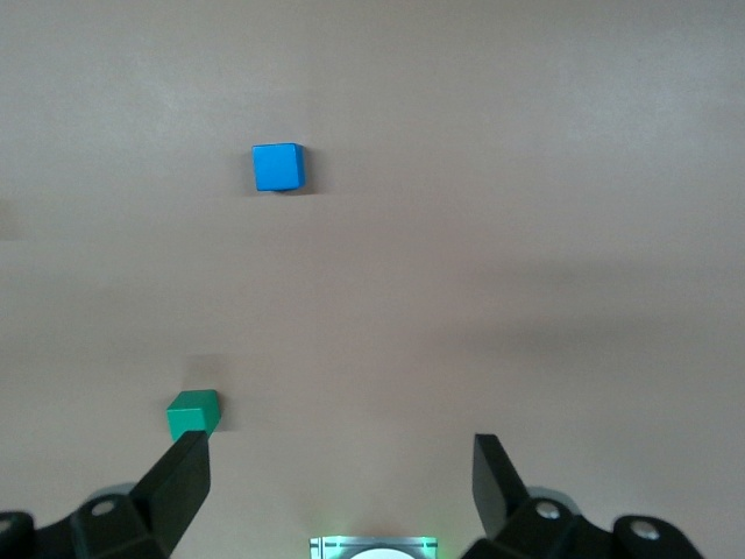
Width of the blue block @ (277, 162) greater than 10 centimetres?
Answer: no
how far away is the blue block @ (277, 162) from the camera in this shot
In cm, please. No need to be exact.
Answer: 50 centimetres
